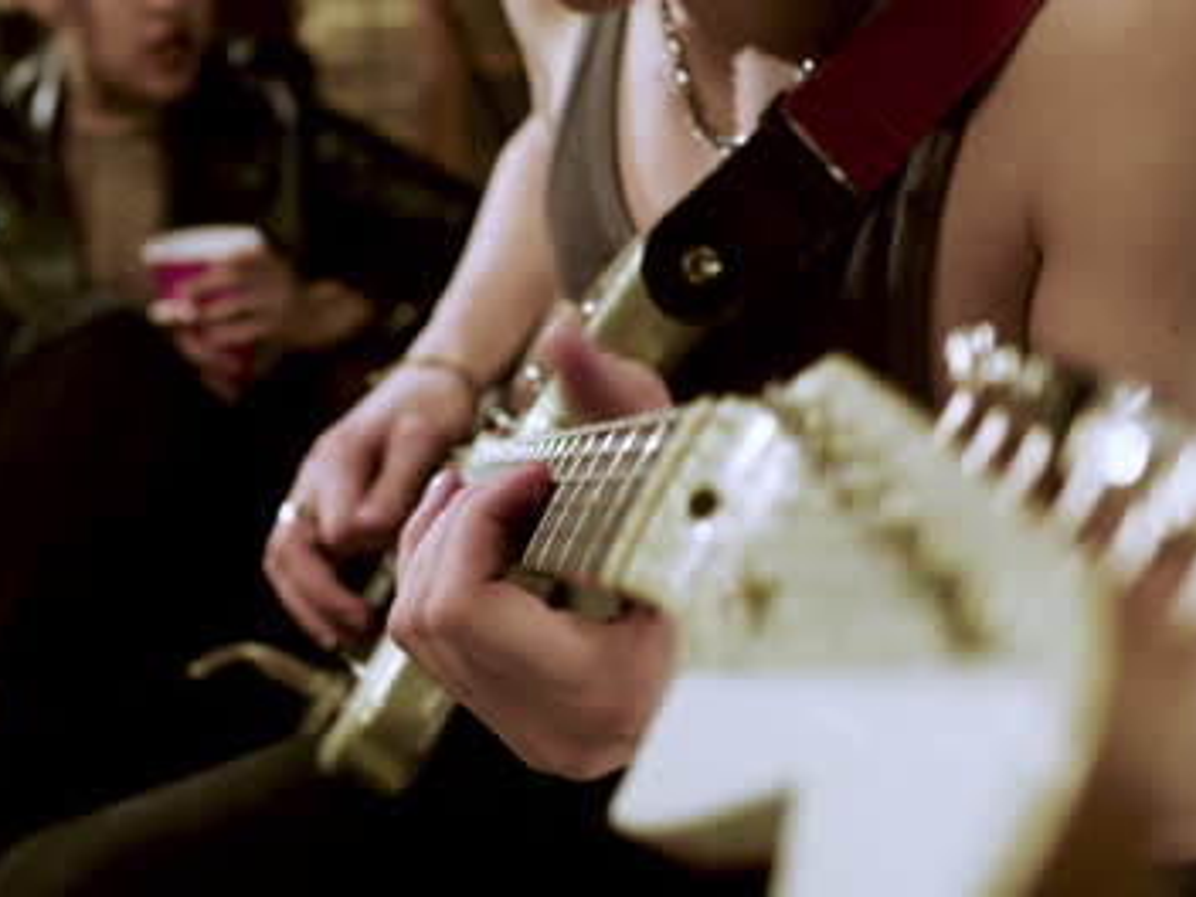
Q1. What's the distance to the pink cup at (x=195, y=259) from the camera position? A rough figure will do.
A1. 141 centimetres

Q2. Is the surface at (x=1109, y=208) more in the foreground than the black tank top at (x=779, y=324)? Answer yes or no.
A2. yes

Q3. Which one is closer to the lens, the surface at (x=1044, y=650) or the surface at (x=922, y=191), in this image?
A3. the surface at (x=1044, y=650)

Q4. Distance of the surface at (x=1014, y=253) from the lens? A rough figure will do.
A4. 90 centimetres

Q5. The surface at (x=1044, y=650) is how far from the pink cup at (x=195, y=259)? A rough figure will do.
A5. 94 centimetres

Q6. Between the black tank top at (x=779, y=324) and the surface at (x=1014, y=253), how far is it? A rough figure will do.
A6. 14 centimetres

